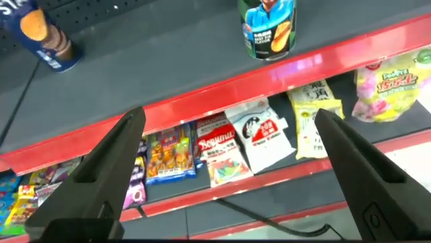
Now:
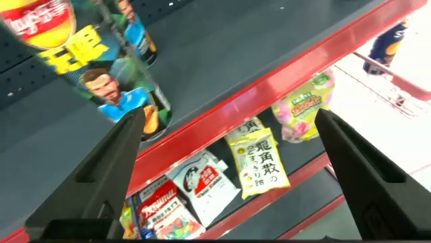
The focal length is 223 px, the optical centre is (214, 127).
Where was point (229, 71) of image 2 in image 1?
[363, 11]
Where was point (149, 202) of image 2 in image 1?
[206, 138]
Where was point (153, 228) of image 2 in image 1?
[206, 160]
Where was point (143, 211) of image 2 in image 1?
[199, 144]
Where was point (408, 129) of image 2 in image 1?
out of view
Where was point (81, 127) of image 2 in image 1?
[195, 39]
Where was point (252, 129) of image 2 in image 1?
[321, 97]
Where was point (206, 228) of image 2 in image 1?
[254, 174]
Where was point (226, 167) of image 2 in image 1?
[286, 125]
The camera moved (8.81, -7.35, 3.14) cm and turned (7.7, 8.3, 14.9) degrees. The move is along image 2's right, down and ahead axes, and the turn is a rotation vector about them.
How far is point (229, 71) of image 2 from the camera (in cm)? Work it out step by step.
In image 1: (363, 11)
Lens distortion: small
With the camera's turn undone = (363, 11) rotated by (-7.7, -8.3, -14.9) degrees = (287, 27)
Shift in x = 287 - 229 = 58 px
Pixels from centre = 287 - 214 = 73 px
Depth = (focal length × move right - pixels from centre × move ahead) / shift = (223 × 8.81 - 73 × 3.14) / 58 = (1964.63 - 229.22) / 58 = 1735.41 / 58 = 29.9 cm
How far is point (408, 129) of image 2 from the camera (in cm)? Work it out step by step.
In image 1: out of view, so can't triangulate
Estimated depth ≈ 106.8 cm
